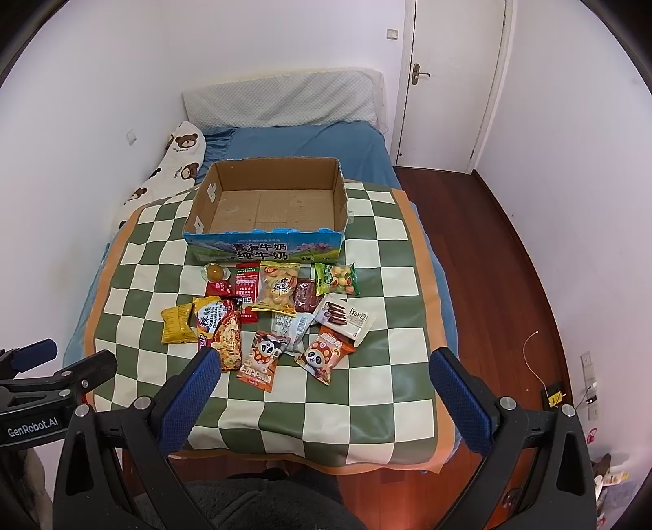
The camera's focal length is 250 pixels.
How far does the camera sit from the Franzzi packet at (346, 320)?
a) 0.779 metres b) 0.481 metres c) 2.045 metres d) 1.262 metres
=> b) 0.481 metres
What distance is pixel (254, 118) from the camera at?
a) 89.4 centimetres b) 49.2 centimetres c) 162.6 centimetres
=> c) 162.6 centimetres
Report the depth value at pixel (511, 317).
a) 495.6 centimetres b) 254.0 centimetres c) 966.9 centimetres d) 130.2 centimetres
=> d) 130.2 centimetres
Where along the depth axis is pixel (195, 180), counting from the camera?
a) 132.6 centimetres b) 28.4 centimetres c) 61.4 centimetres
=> a) 132.6 centimetres
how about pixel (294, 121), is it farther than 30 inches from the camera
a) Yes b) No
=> a) Yes
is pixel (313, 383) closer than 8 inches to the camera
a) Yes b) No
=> b) No
